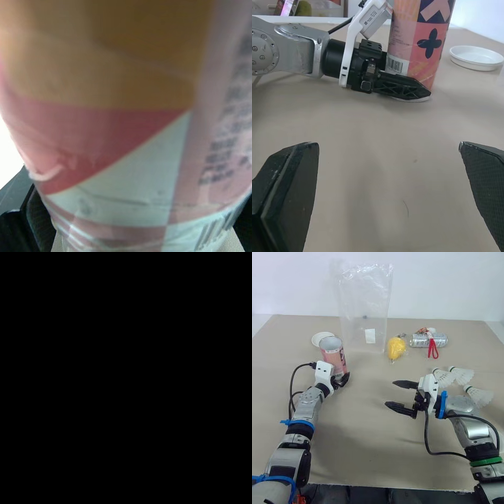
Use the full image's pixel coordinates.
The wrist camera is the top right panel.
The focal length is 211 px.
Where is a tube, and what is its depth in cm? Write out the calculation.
Location: (420, 37)
Endpoints: (390, 32), (443, 45)
Size in pixels = sqrt((443 - 390)^2 + (45 - 32)^2) = 55 px
Real size: about 6.2 cm
Distance from the camera = focal length * real size / size in pixels = 211 * 6.2 / 55 = 23.8 cm
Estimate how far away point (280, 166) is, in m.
0.068
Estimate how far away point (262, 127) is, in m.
0.204
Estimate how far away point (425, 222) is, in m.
0.141
